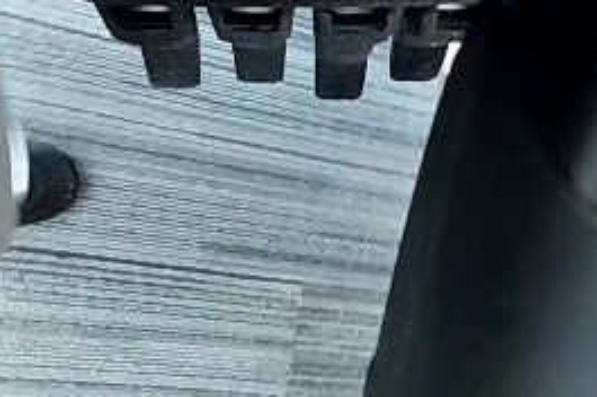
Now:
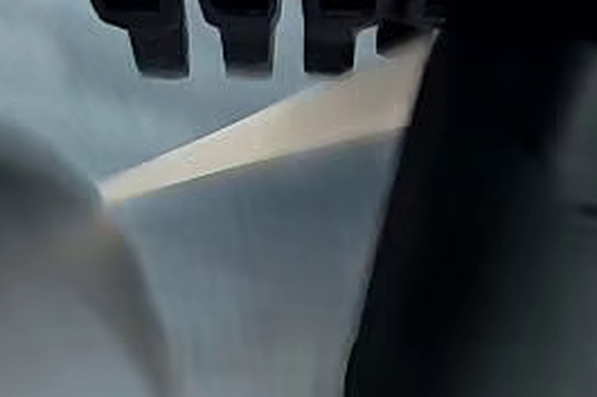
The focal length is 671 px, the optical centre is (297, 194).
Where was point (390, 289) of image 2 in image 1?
on the gripper
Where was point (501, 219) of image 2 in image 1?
on the gripper
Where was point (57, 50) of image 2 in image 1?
out of view
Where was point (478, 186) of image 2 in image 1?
on the gripper
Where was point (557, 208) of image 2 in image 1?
on the gripper
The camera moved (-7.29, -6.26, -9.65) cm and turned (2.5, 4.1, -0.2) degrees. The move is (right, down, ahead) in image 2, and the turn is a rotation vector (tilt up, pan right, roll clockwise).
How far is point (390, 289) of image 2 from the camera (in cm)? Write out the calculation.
Same point in image 1: it moves with the camera, so can't triangulate
Depth ≈ 6.2 cm
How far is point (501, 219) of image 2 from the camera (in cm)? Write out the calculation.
Same point in image 1: it moves with the camera, so can't triangulate
Depth ≈ 5.1 cm
